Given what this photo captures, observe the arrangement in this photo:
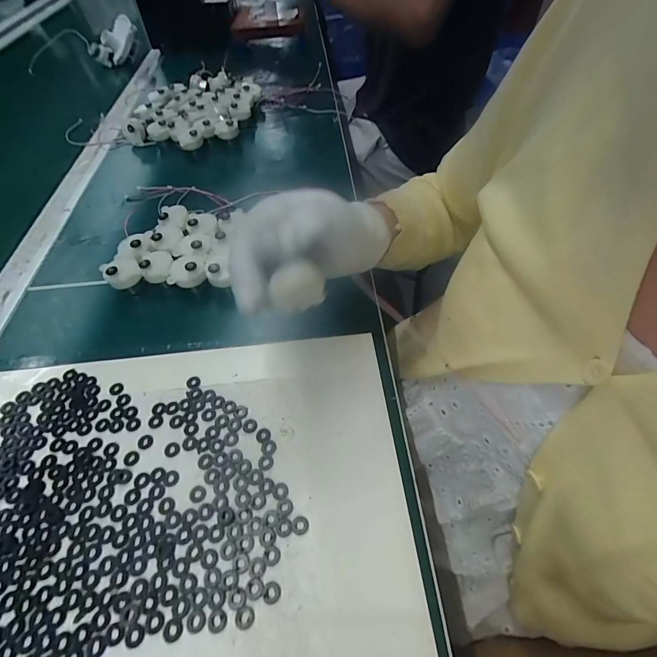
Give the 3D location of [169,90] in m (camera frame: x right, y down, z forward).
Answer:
(-0.255, -0.382, 0.573)

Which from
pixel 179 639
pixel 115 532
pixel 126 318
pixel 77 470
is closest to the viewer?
pixel 179 639

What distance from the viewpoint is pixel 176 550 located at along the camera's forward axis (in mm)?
220

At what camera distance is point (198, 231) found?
0.363 meters

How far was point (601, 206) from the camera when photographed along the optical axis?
0.569 feet

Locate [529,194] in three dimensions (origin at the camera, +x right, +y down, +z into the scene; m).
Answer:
(0.115, -0.077, 0.205)

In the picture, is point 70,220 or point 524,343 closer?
point 524,343

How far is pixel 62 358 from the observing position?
30.9cm

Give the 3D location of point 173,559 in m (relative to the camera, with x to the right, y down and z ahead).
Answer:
(-0.094, 0.141, 0.217)

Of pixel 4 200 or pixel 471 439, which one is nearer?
pixel 471 439

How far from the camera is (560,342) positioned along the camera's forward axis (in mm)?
193

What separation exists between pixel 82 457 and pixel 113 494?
41 millimetres

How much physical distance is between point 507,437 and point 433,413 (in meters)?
0.060

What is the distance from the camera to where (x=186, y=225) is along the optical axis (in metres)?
0.372

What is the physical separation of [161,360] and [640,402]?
1.050 feet

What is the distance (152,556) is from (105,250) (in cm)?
31.6

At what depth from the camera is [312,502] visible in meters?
0.232

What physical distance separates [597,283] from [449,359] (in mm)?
101

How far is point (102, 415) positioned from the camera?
276mm

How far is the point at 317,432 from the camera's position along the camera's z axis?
10.21 inches

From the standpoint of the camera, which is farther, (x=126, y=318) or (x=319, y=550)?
(x=126, y=318)

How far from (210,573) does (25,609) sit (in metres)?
0.106

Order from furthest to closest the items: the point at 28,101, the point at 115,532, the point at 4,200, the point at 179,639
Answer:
the point at 4,200 > the point at 28,101 > the point at 115,532 > the point at 179,639
